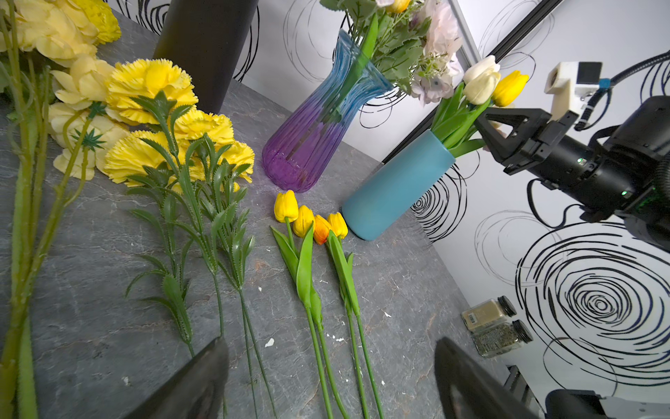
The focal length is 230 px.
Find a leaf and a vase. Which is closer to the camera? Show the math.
Leaf: at (303, 277), depth ~ 29.3 cm
Vase: at (298, 150), depth ~ 36.7 cm
Comparison: 29.3 < 36.7
Answer: leaf
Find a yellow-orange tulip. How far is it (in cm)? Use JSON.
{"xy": [284, 204], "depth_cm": 33.3}
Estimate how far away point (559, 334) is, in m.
0.577
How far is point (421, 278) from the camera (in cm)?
56.3
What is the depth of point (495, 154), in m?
0.359
